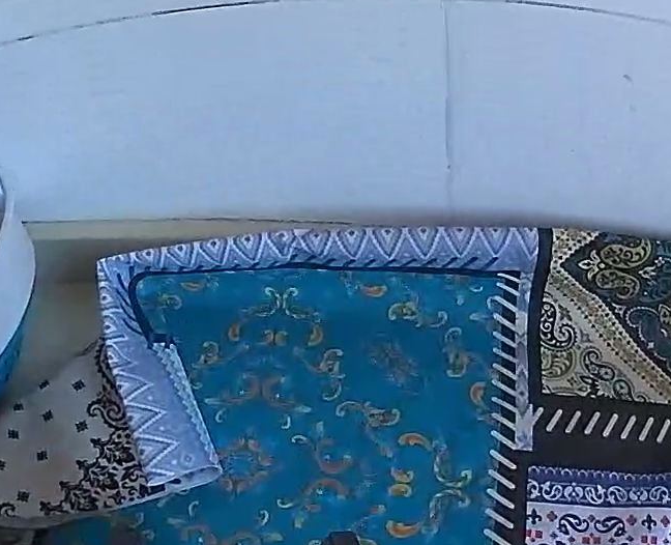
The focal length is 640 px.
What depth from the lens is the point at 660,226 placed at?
297mm

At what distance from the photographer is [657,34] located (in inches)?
9.02

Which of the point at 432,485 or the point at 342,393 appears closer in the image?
the point at 432,485

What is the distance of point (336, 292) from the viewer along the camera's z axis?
0.353 meters

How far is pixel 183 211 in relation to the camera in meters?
0.350

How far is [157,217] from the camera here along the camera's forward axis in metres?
0.355

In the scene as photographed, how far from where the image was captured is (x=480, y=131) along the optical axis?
285mm

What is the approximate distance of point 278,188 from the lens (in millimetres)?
330

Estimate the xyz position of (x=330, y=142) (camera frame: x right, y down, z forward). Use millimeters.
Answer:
(-1, -63, 304)

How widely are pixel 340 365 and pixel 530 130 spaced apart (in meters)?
0.153

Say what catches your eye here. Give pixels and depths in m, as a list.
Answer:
- tiled wall [245, 74]: 0.282 m

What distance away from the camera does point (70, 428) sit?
0.304 meters

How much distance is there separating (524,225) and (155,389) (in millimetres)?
201

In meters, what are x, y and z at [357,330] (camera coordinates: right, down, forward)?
(0.012, 0.031, 0.344)

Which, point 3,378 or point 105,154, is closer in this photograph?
point 3,378

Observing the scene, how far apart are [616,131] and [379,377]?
0.170 metres

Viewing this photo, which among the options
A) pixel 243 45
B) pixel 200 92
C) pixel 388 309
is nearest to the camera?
pixel 243 45

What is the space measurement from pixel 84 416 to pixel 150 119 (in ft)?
0.518
